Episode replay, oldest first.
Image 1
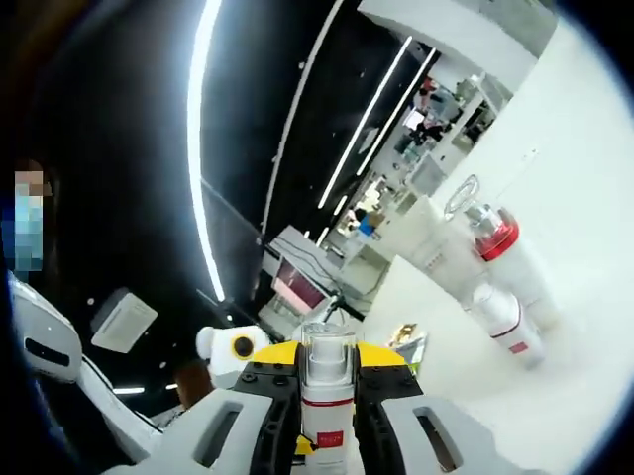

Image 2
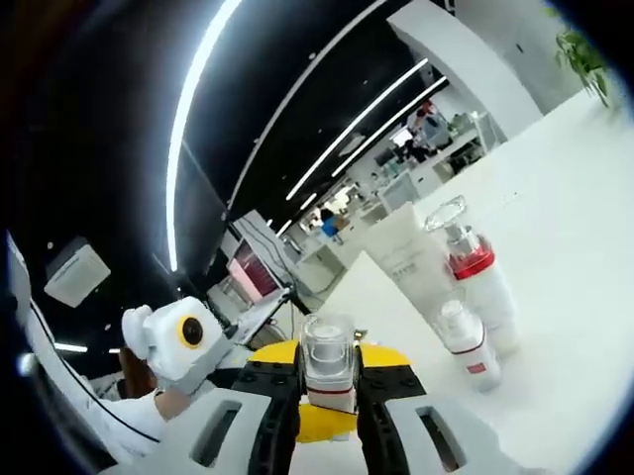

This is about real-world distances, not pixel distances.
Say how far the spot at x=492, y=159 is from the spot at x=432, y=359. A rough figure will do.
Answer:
roughly 0.8 metres
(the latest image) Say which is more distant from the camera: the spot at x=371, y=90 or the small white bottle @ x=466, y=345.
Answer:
The spot at x=371, y=90 is the farther one.
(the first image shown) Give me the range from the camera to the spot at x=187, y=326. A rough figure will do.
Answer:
Looks like 3.4 metres.
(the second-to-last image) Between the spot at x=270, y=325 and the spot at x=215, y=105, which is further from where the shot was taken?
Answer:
The spot at x=270, y=325 is farther.
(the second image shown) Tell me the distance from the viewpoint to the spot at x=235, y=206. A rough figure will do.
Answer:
It's 4.2 metres away.
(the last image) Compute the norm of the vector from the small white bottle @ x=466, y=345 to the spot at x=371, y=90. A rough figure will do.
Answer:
Looks like 4.8 metres.
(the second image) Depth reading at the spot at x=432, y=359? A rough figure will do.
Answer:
0.2 metres.
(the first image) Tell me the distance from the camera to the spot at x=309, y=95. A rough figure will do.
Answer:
The spot at x=309, y=95 sits about 2.5 metres away.
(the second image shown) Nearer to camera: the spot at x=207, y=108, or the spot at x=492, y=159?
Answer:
The spot at x=492, y=159 is nearer.
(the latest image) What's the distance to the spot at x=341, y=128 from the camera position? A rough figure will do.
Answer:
4.2 metres.
